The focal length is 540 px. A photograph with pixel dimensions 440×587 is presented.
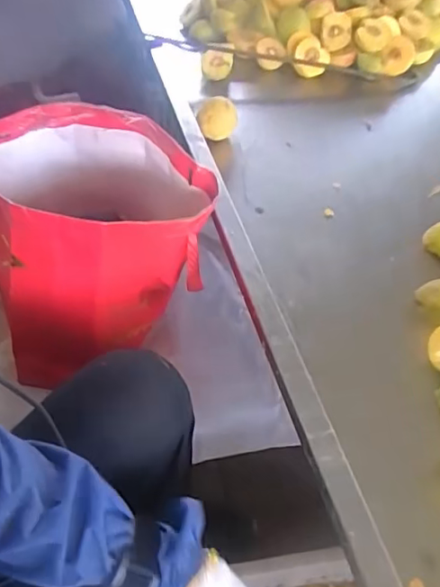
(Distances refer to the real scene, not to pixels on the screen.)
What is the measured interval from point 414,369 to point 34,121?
51.7 centimetres

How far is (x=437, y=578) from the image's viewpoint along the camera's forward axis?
1.491 feet

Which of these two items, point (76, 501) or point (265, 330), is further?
point (265, 330)

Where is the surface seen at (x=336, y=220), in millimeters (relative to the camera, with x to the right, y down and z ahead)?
(148, -93, 742)

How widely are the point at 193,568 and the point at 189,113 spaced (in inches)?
32.69

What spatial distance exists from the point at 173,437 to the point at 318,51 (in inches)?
30.32

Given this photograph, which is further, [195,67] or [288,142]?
[195,67]

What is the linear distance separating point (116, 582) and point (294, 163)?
636mm

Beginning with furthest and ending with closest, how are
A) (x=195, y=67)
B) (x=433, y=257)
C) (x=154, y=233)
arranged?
1. (x=195, y=67)
2. (x=433, y=257)
3. (x=154, y=233)

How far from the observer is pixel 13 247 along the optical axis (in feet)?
1.777

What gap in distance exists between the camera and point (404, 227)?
733 mm

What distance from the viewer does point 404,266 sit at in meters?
0.689

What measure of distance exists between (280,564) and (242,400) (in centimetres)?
22.2

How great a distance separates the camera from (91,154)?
71.6 cm

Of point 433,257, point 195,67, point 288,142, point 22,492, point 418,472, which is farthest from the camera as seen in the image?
point 195,67

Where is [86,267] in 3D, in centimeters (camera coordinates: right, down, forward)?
(-14.6, -2.7, 57.7)

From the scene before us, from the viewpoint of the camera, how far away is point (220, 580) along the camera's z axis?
0.386 metres

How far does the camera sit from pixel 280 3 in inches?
40.92

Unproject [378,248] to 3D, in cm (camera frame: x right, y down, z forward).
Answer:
(19.1, -5.2, 70.5)

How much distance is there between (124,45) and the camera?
104.1 cm

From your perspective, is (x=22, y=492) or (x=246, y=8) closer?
(x=22, y=492)

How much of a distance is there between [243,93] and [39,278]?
55.0 cm

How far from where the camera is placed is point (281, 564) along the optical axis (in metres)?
0.554
